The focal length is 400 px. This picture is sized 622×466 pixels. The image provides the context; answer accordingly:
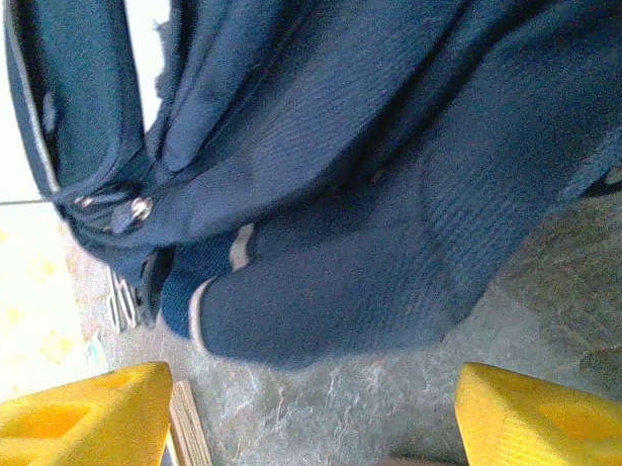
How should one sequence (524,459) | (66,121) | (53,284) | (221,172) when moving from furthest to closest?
(53,284)
(66,121)
(221,172)
(524,459)

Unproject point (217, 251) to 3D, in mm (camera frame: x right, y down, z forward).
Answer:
(-35, 7, 147)

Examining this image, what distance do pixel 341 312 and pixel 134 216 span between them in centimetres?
13.6

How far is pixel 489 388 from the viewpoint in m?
0.08

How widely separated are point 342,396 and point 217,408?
0.14 metres

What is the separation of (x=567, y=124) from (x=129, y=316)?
0.41 metres

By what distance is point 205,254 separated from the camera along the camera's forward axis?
0.15 meters

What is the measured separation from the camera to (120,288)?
16.08 inches

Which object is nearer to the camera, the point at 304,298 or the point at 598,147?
the point at 598,147

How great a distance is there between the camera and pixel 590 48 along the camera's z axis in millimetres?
71

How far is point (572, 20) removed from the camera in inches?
2.91

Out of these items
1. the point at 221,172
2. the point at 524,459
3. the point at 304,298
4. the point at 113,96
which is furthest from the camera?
the point at 113,96

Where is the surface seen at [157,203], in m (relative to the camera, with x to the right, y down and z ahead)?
(-0.065, -0.012, 0.168)

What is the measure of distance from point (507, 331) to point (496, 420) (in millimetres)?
41

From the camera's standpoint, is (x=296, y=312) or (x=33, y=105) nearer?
(x=296, y=312)

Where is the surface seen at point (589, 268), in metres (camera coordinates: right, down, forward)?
(0.066, 0.008, 0.093)

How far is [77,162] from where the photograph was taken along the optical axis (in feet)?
0.70

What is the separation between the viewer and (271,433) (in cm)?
21.5

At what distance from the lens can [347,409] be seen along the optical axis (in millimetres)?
165

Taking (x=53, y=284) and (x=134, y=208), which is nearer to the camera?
(x=134, y=208)

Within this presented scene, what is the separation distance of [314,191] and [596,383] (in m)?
0.08

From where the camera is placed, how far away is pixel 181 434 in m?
0.30

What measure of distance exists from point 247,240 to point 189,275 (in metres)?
0.04
